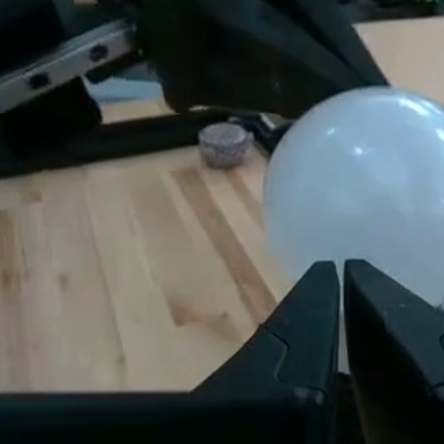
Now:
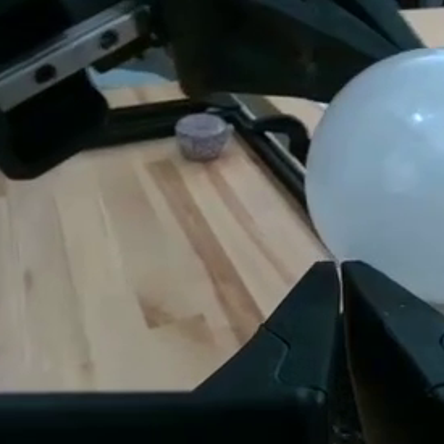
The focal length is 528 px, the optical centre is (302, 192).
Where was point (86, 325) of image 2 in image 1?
[118, 322]
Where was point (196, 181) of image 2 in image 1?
[218, 187]
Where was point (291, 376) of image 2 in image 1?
on the gripper
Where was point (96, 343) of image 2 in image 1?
[127, 338]
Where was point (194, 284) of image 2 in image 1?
[218, 285]
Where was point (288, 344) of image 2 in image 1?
on the gripper
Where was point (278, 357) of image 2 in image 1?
on the gripper
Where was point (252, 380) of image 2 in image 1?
on the gripper
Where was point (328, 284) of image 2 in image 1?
on the gripper
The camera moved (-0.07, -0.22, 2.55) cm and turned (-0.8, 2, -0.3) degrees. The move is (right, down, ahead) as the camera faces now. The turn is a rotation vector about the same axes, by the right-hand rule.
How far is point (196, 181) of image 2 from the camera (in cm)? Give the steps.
Match in image 1: (218, 187)
Lens distortion: small
With the camera's turn undone = (218, 187) rotated by (0.8, -2, 0.3) degrees = (199, 179)
Shift in x = 199 - 196 = 3 px, too small to triangulate
Estimated depth ≈ 61.1 cm
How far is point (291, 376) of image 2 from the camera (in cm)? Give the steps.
Match in image 1: it moves with the camera, so can't triangulate
Estimated depth ≈ 6.0 cm
